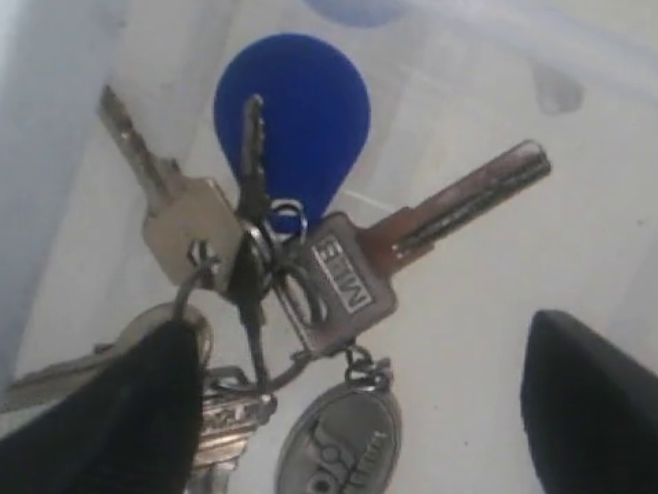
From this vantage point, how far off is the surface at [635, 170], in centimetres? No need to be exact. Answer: Around 26 centimetres.
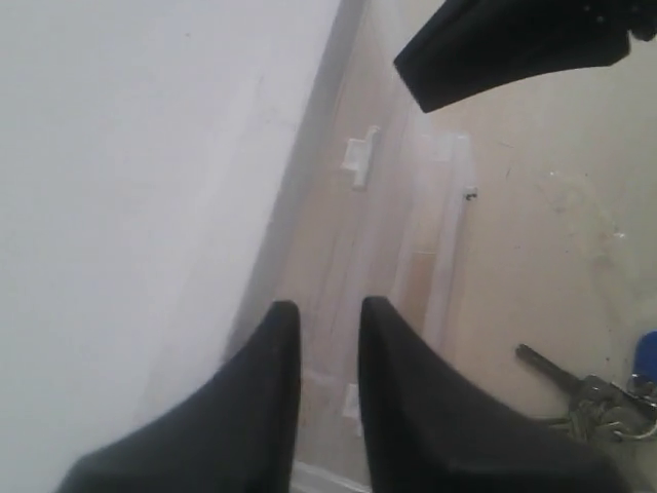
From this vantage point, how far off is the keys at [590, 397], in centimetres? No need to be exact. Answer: Around 29 centimetres.
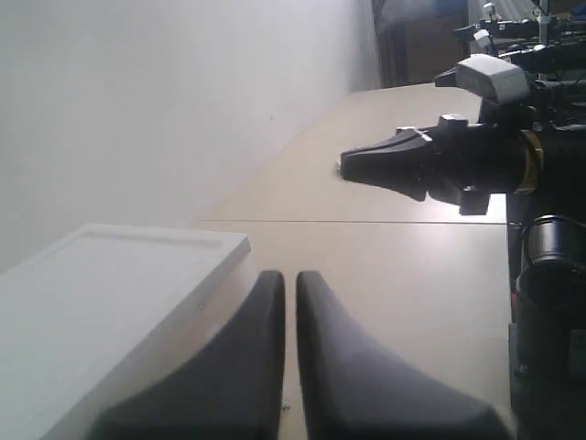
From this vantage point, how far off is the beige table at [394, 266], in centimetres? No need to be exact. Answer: Around 76 centimetres.
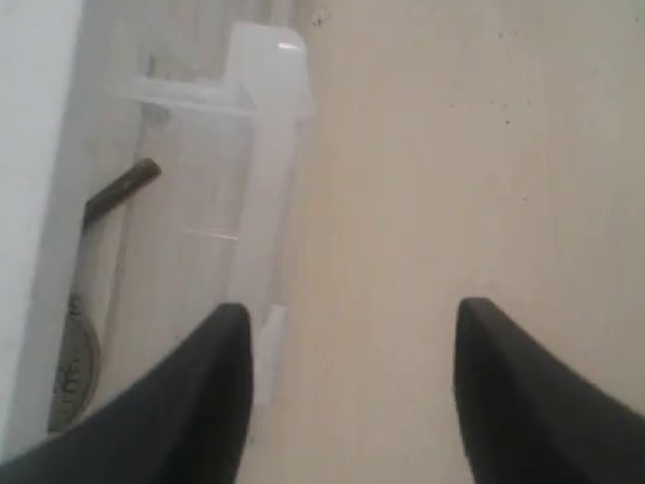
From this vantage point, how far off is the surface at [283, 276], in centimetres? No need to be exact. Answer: Around 37 centimetres.
